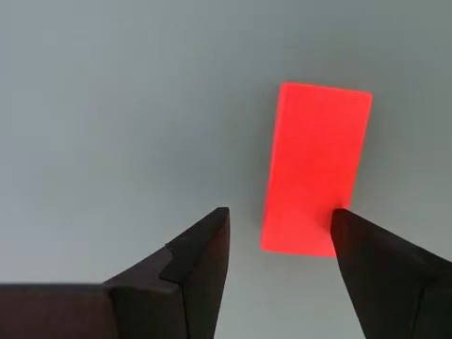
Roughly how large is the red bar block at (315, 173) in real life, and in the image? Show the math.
Real size: about 6.4 cm
Opposite edges: (305, 255), (326, 86)
Apparent size = sqrt((326 - 305)^2 + (255 - 86)^2) = 170 px
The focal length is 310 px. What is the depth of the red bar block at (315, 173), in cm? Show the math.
Depth = focal length * real size / apparent size = 310 * 6.4 / 170 = 11.7 cm
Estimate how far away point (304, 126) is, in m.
0.108
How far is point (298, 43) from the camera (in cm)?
11.5
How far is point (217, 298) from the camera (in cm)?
8.6
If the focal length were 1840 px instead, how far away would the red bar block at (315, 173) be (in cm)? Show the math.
Depth = focal length * real size / apparent size = 1840 * 6.4 / 170 = 69.3 cm
